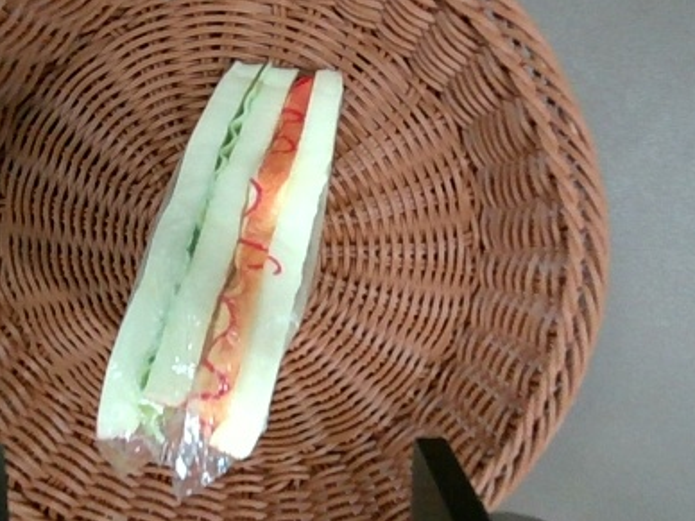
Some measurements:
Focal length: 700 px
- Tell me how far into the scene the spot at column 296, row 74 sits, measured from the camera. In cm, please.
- 26.8 cm, roughly.
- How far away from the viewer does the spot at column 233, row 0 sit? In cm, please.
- That's 27.7 cm.
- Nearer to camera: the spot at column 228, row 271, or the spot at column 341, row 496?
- Should be the spot at column 228, row 271.
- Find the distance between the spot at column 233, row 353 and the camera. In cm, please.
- Depth: 21.0 cm.
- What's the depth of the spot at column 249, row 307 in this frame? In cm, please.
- Maybe 21.8 cm.
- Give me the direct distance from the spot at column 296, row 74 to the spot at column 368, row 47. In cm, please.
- Around 3.6 cm, point to point.
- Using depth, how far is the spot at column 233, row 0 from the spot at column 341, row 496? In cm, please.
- About 22.1 cm, straight-line.
